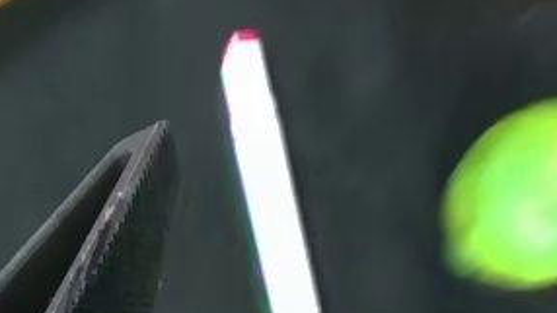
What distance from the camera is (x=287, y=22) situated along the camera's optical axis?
0.897ft

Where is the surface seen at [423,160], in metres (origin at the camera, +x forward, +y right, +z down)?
(0.268, 0.063, 0.002)

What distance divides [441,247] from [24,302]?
0.687 feet

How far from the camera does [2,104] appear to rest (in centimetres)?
29.3

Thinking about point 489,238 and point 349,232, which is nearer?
point 489,238

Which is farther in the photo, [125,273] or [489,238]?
[489,238]

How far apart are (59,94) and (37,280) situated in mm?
214

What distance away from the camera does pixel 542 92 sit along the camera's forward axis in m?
0.26

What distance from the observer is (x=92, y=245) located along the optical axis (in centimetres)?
9.3

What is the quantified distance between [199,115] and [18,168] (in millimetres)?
84

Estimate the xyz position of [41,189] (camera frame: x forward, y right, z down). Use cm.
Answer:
(29.2, -10.2, 1.5)

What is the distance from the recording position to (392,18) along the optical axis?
26.7cm

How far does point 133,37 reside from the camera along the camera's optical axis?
284 mm

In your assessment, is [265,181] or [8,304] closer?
[8,304]

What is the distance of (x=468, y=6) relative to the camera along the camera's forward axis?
263mm

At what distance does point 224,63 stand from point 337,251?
3.76 inches

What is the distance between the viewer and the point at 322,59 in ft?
0.89
